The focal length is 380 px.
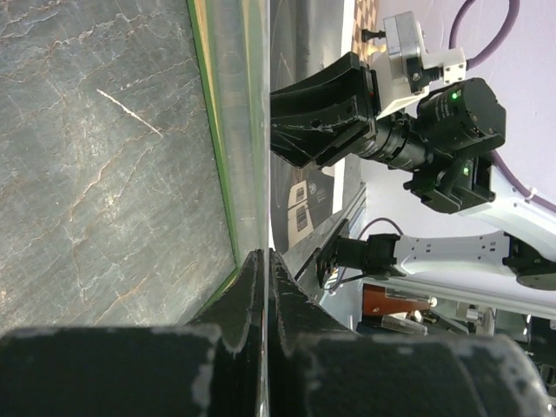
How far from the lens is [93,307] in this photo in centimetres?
26.5

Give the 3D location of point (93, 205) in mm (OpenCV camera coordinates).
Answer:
(-127, -2, 255)

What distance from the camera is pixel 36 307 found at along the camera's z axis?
0.23 meters

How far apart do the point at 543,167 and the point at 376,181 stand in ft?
1.23

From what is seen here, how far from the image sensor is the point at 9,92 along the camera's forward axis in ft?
0.65

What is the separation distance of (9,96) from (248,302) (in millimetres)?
193

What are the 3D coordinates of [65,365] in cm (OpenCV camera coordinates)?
(-1.8, 1.3, 3.1)

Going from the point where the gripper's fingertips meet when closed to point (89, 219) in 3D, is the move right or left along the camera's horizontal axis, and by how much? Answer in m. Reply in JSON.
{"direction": "left", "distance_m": 0.123}

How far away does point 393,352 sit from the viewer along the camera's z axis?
0.03 m

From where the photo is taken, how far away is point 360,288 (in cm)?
112.0

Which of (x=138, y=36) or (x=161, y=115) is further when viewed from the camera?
(x=161, y=115)

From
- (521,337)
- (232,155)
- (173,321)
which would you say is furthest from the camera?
(521,337)

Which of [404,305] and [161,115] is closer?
[161,115]

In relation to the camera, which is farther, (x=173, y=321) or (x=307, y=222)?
(x=307, y=222)

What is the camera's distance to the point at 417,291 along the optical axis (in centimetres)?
111.5

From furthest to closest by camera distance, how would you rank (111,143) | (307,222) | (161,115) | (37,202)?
1. (307,222)
2. (161,115)
3. (111,143)
4. (37,202)

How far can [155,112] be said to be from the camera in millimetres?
297

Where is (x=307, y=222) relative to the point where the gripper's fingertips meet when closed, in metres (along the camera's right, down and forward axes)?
(0.053, 0.004, 0.459)

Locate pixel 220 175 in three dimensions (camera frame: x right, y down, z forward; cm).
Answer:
(-6.0, -3.5, 39.0)

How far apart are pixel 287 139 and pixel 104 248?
0.19 metres

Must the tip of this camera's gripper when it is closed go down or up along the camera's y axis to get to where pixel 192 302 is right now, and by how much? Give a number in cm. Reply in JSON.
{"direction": "down", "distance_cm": 7.5}

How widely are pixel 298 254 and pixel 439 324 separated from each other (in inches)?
36.41

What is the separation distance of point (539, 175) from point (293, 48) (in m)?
0.69

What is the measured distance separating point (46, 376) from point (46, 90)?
0.23 meters

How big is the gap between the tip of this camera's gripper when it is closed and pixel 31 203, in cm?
15.5

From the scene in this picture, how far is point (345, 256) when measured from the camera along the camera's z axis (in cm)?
78.0

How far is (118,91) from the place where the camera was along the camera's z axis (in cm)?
26.2
